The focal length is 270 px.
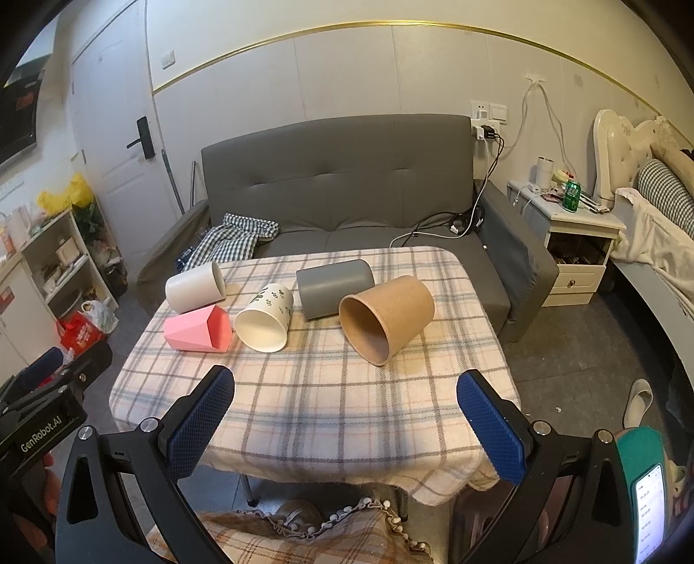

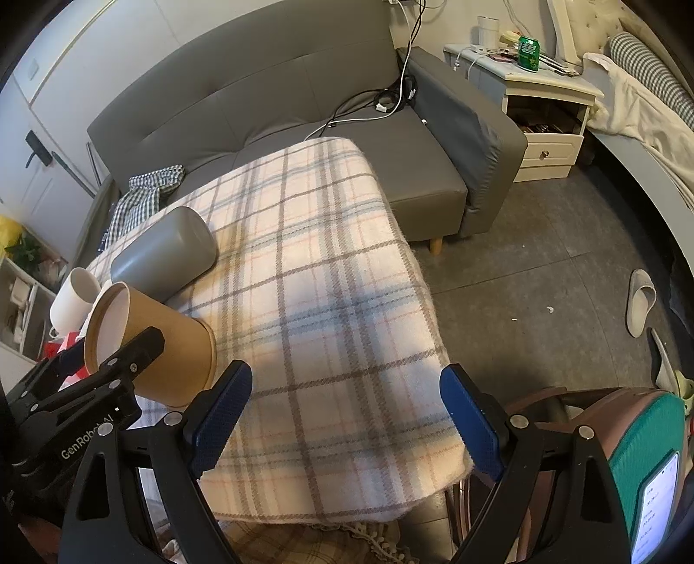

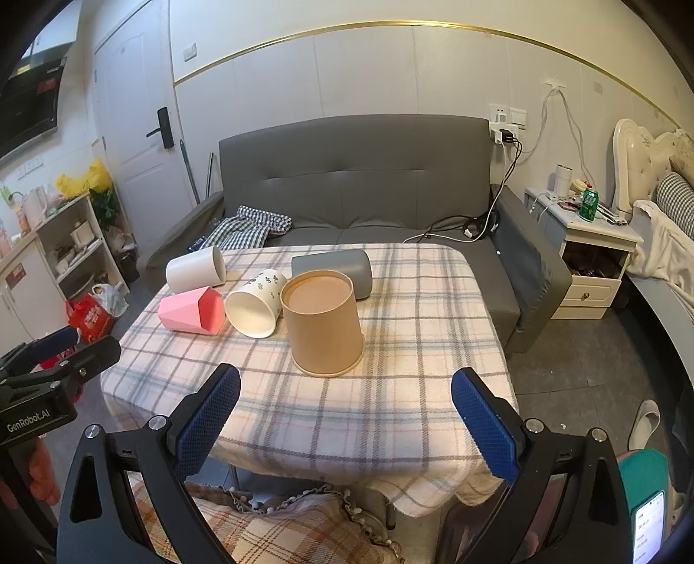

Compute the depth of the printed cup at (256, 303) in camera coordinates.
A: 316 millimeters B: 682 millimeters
A: 316 millimeters
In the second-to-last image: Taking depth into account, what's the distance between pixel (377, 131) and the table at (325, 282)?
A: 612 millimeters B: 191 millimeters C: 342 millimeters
A: 612 millimeters
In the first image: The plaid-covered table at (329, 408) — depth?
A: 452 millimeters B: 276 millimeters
B: 276 millimeters
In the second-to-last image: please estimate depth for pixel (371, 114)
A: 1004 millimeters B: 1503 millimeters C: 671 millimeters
C: 671 millimeters
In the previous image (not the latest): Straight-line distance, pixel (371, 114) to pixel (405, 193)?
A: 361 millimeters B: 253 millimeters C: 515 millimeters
A: 361 millimeters
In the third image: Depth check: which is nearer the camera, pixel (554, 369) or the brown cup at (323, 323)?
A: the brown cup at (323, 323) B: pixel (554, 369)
A: the brown cup at (323, 323)
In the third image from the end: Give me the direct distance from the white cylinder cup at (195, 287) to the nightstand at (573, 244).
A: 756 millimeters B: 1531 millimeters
B: 1531 millimeters
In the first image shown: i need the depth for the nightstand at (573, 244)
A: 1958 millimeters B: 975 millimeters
B: 975 millimeters
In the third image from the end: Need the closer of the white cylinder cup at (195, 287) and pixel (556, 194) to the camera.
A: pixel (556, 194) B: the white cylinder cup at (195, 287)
B: the white cylinder cup at (195, 287)
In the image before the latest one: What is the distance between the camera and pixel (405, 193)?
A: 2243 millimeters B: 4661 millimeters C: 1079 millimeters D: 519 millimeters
D: 519 millimeters
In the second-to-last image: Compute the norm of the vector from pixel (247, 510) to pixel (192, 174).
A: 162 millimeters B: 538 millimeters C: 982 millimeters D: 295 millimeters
C: 982 millimeters
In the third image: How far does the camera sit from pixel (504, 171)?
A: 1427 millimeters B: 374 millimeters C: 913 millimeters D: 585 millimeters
C: 913 millimeters
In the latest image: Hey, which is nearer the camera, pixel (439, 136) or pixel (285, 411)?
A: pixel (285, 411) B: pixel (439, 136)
A: pixel (285, 411)
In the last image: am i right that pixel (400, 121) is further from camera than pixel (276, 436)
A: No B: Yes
B: Yes
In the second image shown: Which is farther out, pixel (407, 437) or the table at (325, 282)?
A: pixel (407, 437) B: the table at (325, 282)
B: the table at (325, 282)
